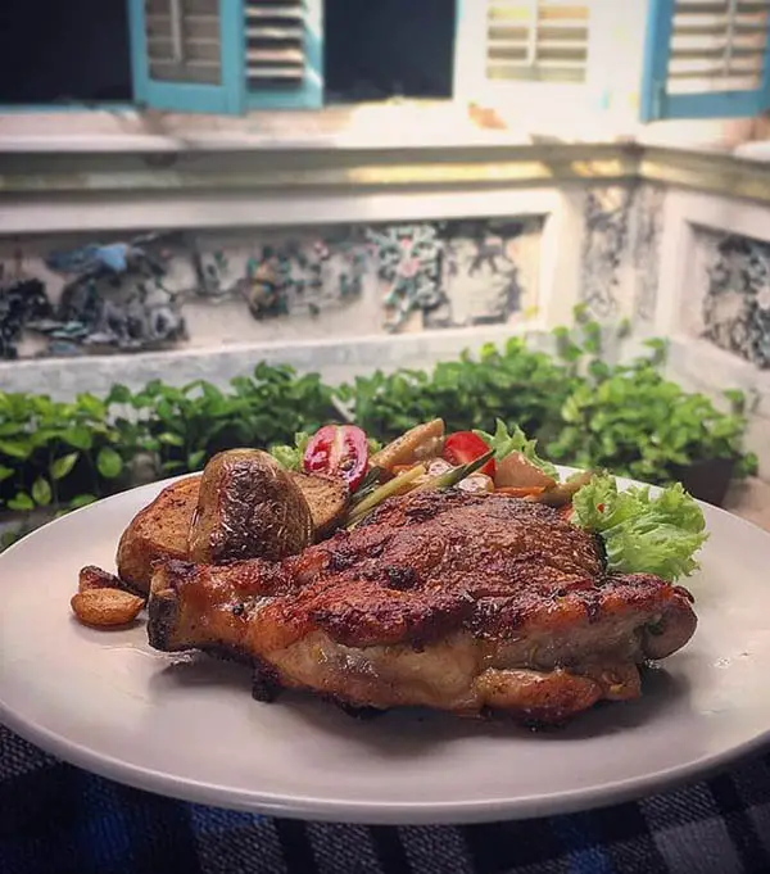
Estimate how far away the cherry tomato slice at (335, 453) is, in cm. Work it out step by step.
Edge pixels: (301, 459), (369, 459)
Physical size ≈ 3.3 cm
Apparent size = 369 − 301 = 68 px
Focal length ≈ 970 px
Depth = focal length × physical size ÷ apparent size = 970 × 3.3 ÷ 68 = 47.1 cm
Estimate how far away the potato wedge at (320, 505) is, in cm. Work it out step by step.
Edge pixels: (293, 472), (318, 539)
Physical size ≈ 3.1 cm
Apparent size = √((318 − 293)² + (539 − 472)²) = 72 px
Depth = focal length × physical size ÷ apparent size = 970 × 3.1 ÷ 72 = 41.8 cm
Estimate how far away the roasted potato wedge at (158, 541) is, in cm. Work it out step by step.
Edge pixels: (117, 574), (198, 497)
Physical size ≈ 4.3 cm
Apparent size = √((198 − 117)² + (574 − 497)²) = 112 px
Depth = focal length × physical size ÷ apparent size = 970 × 4.3 ÷ 112 = 37.2 cm
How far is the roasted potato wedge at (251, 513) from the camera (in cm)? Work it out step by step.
Edge pixels: (193, 517), (312, 517)
Physical size ≈ 4.4 cm
Apparent size = 312 − 193 = 119 px
Depth = focal length × physical size ÷ apparent size = 970 × 4.4 ÷ 119 = 35.9 cm
